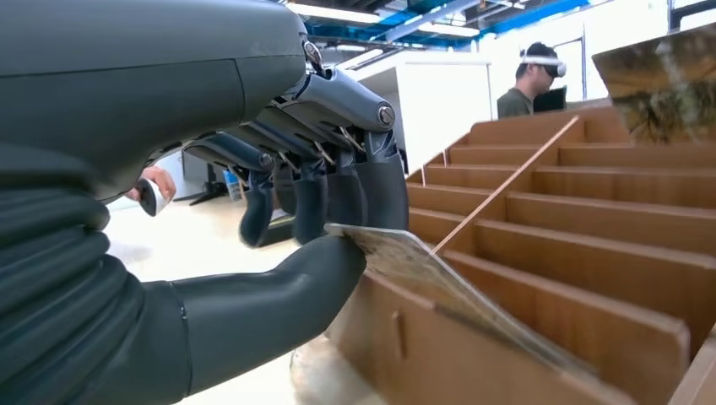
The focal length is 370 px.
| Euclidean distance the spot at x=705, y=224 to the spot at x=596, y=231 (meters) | 0.035 |
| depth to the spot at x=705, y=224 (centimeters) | 12.5 |
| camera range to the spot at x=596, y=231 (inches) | 6.1 |
